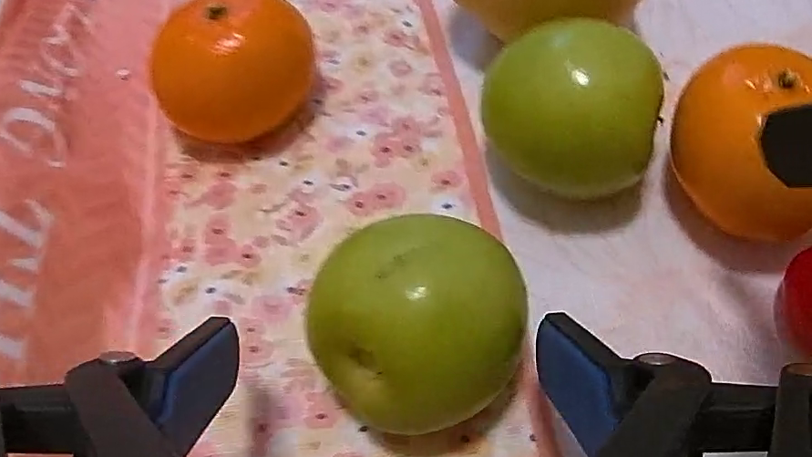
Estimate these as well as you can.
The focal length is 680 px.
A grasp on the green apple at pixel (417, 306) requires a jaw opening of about 2.1 inches.
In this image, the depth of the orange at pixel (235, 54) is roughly 8.4 inches.
